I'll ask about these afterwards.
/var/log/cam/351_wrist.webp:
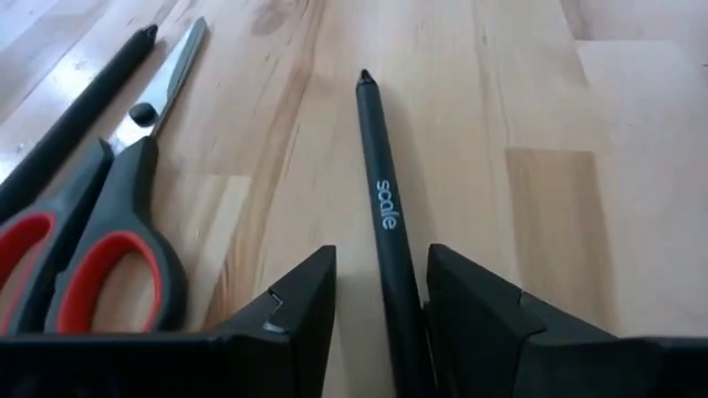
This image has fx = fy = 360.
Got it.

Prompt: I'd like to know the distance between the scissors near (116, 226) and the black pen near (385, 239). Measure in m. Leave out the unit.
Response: 0.079

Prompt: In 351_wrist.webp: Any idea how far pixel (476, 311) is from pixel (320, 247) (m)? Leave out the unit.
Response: 0.047

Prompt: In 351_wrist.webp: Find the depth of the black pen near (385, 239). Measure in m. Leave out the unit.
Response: 0.094

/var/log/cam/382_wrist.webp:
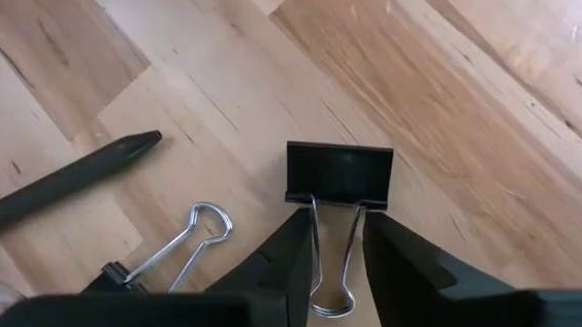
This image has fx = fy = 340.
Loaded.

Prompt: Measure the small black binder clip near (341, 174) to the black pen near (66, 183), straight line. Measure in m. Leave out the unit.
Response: 0.097

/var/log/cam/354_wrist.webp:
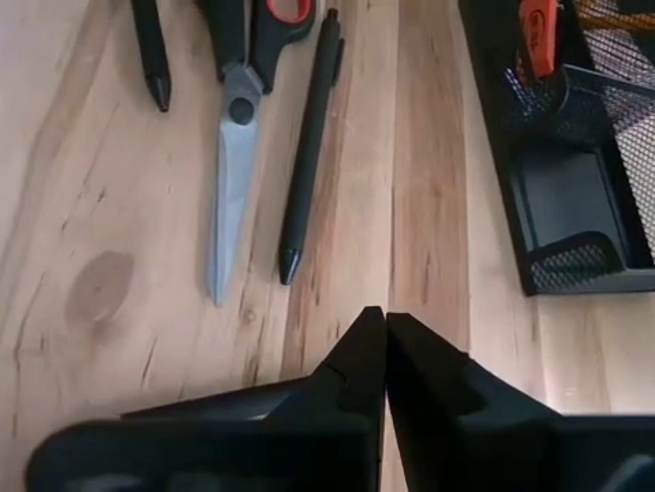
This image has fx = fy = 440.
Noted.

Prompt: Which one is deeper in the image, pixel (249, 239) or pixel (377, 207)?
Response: pixel (377, 207)

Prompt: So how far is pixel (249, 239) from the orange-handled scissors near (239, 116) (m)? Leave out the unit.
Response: 0.053

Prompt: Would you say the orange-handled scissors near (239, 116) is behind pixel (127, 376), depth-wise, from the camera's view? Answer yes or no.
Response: Yes.

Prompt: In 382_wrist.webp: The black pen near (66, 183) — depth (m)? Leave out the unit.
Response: 0.123

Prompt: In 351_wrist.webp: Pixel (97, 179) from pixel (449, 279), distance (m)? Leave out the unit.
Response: 0.116

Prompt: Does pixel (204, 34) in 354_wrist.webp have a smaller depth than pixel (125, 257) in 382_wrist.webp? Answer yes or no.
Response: No.

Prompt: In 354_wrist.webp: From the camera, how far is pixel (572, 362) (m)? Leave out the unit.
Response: 0.220

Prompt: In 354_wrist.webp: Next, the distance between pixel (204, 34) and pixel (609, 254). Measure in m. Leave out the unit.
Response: 0.201

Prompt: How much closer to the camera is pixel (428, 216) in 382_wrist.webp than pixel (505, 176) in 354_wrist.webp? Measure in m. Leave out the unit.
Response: 0.130

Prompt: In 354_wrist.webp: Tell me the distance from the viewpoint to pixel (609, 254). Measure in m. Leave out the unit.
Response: 0.183

